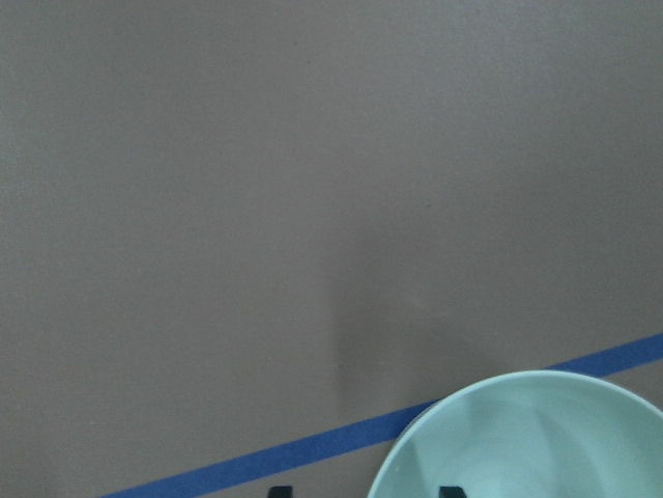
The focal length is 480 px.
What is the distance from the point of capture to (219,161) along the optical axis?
203 millimetres

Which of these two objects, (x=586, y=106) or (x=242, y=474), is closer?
(x=242, y=474)

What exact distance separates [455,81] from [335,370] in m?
0.134

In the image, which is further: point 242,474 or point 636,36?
point 636,36

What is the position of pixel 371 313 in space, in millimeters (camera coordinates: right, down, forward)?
(16, 25, 195)

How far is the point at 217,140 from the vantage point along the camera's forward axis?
0.669 feet

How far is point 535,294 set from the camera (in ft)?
0.650

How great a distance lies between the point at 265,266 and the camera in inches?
7.76

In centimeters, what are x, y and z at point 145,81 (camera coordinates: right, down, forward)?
(-8.0, -7.3, 20.7)

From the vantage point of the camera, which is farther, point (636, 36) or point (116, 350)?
point (636, 36)

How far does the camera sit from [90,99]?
0.205 m

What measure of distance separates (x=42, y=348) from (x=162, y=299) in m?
0.050

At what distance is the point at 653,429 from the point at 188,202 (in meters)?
0.188

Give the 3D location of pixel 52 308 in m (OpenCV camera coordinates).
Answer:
(-0.112, 0.023, 0.193)

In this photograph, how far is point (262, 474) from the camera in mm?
186

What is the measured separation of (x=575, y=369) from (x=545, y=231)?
5.7 cm

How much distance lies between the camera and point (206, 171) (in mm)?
202

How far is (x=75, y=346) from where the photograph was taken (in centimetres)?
19.1

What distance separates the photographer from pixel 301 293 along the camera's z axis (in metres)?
0.196

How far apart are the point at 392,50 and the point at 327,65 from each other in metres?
0.029

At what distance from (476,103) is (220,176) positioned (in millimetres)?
114
